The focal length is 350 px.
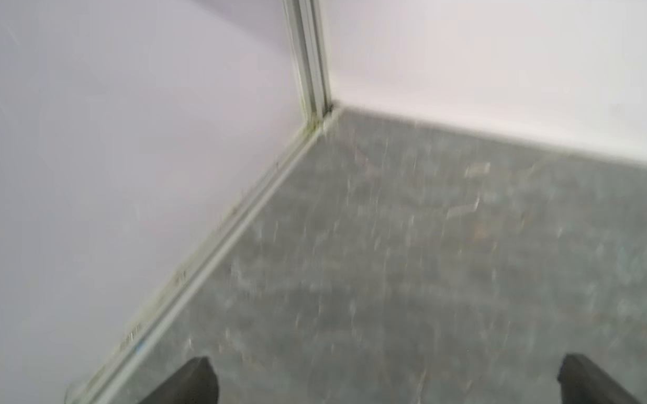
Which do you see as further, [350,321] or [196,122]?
[196,122]

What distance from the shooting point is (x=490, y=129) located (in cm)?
42.7

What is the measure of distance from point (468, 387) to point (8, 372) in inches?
12.76

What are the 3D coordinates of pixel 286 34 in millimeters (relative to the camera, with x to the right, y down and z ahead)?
(-45, -204, 460)

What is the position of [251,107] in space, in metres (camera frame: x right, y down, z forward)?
(-0.083, -0.107, 0.435)

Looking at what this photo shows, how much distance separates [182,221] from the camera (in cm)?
38.8

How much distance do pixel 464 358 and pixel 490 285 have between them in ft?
0.215

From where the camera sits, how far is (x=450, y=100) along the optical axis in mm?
436

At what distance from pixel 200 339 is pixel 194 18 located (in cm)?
27.1

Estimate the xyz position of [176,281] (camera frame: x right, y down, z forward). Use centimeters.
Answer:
(-14.1, 7.3, 38.3)

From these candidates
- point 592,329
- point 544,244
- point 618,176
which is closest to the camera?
point 592,329

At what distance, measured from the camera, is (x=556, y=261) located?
0.294 meters

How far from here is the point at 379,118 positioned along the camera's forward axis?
0.481 metres

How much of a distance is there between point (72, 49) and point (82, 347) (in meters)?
0.220

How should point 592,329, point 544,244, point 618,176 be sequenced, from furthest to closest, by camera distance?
point 618,176
point 544,244
point 592,329

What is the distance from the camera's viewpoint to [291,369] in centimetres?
27.8

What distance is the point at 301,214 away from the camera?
15.01 inches

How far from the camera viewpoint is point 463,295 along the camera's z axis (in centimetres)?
29.0

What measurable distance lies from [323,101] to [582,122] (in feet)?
1.126

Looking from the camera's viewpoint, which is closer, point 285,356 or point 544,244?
point 285,356

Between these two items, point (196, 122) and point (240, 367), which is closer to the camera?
point (240, 367)

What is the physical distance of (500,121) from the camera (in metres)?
0.417

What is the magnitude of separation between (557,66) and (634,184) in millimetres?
148
